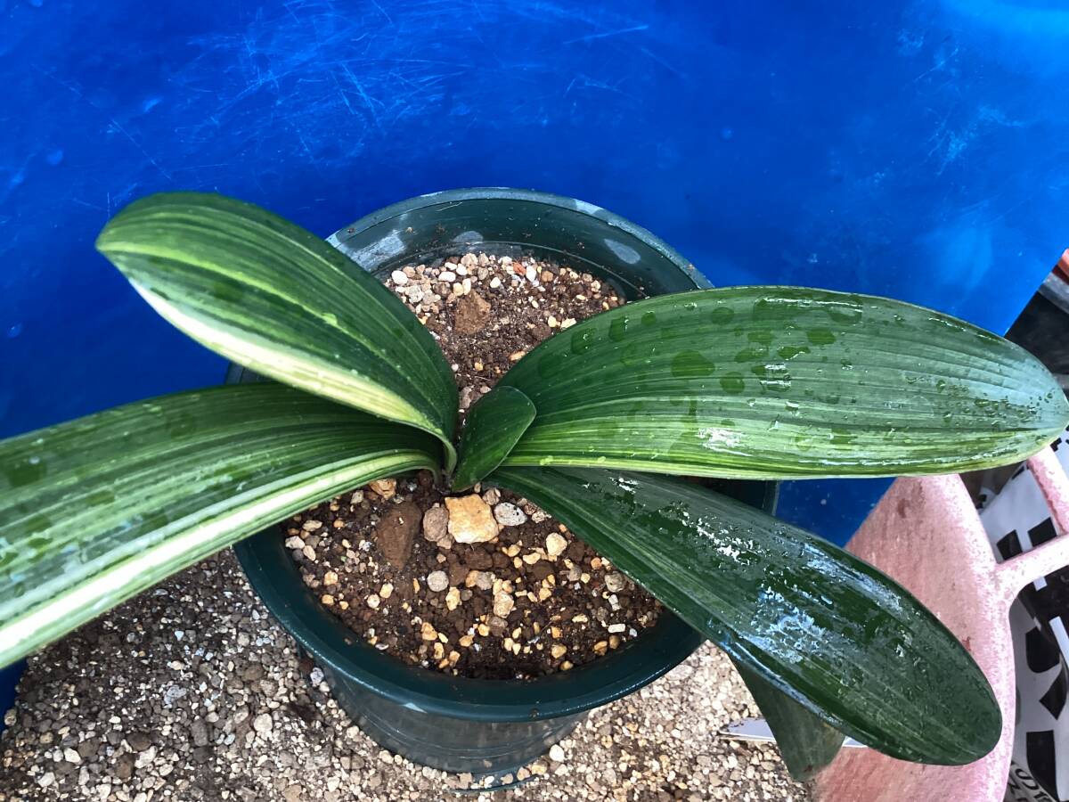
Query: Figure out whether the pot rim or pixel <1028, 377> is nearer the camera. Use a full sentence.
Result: The nearer to the camera, of pixel <1028, 377> and the pot rim, is pixel <1028, 377>.
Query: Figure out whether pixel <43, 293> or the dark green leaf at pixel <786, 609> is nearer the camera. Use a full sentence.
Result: The nearer to the camera, of the dark green leaf at pixel <786, 609> and pixel <43, 293>, is the dark green leaf at pixel <786, 609>.
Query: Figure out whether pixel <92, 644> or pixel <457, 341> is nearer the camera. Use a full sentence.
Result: The nearer to the camera, of pixel <457, 341> and pixel <92, 644>, is pixel <457, 341>.
